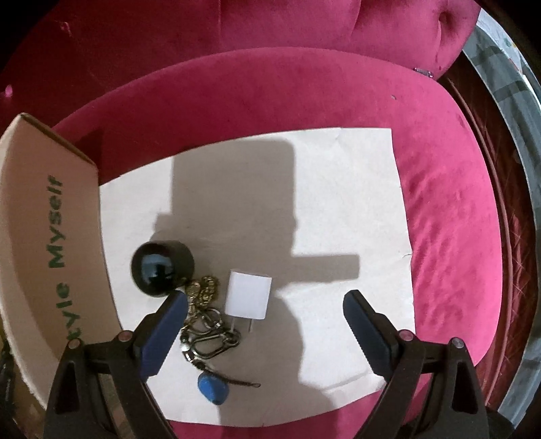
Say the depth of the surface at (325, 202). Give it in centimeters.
15.6 cm
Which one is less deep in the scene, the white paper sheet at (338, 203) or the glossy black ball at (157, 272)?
the glossy black ball
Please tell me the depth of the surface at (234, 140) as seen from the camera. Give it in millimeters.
156 mm
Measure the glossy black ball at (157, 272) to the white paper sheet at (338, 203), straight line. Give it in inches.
5.4 in
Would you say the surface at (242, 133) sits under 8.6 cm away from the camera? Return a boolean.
false
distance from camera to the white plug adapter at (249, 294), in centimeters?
12.7 cm
